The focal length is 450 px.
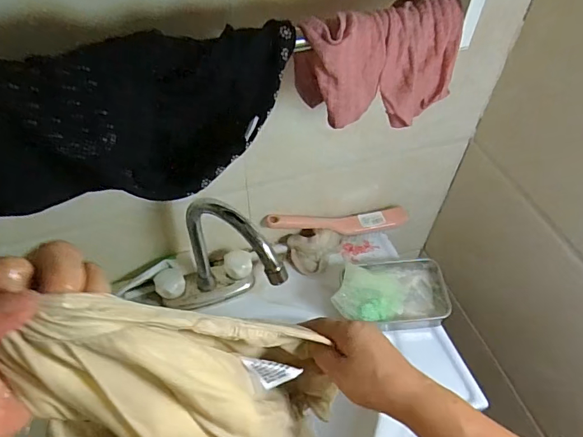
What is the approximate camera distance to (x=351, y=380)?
36.3cm

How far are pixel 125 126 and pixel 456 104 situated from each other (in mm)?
450

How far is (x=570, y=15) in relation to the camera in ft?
1.542

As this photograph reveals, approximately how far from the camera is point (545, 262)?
622 mm

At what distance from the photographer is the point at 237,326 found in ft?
1.009

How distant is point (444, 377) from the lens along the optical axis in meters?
0.592

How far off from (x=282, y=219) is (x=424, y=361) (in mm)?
284

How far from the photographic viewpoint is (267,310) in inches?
25.84

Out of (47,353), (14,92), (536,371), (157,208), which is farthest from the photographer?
(536,371)

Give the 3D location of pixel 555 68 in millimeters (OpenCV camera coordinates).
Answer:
(298, -168, 503)

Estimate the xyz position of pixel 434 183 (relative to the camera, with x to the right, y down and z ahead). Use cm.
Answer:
(24.2, -5.8, 75.6)

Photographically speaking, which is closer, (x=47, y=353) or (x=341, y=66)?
(x=47, y=353)

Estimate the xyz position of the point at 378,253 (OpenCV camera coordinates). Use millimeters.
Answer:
(139, 57, 713)

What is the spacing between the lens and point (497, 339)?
76.5 cm

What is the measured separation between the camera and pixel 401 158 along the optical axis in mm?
665

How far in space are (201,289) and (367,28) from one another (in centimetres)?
43.1

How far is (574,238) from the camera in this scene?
550 mm

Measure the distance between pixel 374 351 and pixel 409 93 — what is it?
22.7cm

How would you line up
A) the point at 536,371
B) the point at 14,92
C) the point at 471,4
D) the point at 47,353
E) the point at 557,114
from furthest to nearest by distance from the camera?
the point at 536,371
the point at 557,114
the point at 471,4
the point at 14,92
the point at 47,353

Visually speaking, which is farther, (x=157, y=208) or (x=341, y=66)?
(x=157, y=208)

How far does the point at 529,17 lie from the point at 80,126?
19.75 inches

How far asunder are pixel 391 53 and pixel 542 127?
283 mm
